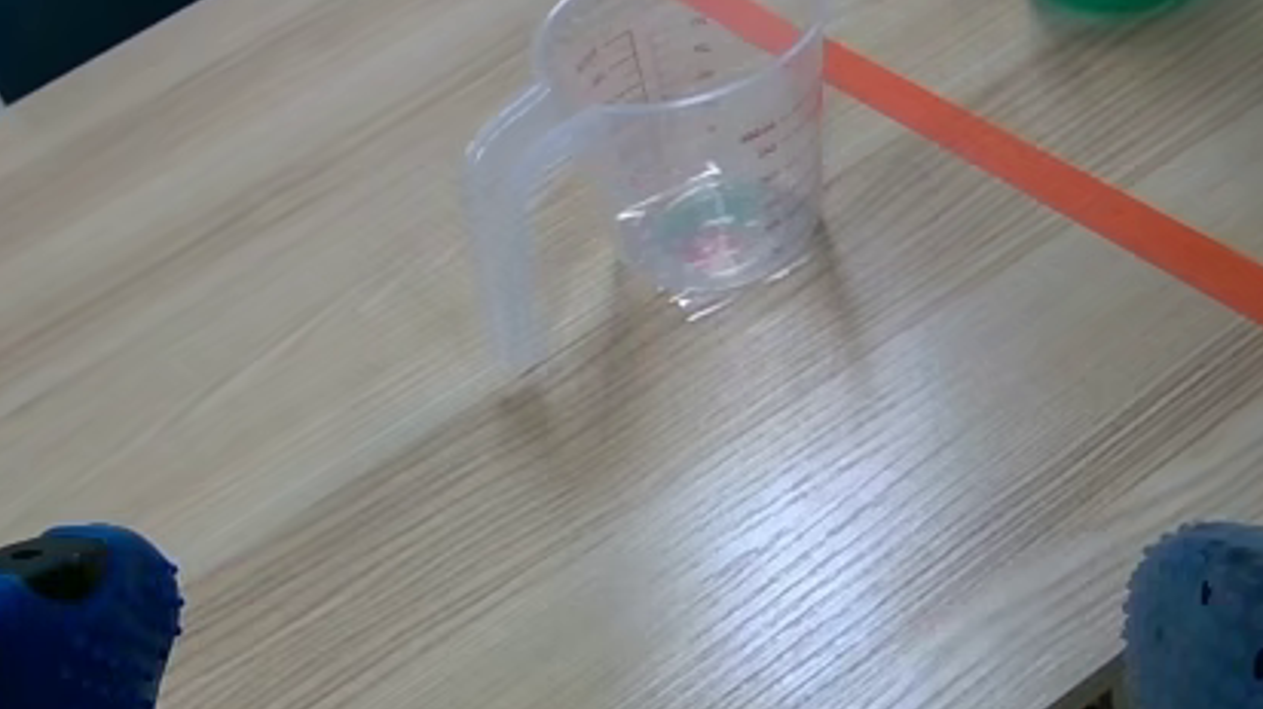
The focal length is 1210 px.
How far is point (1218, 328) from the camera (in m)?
0.351
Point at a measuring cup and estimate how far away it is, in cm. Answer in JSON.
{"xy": [695, 129], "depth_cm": 35.4}
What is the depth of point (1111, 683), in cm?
30.6
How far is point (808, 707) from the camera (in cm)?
31.4
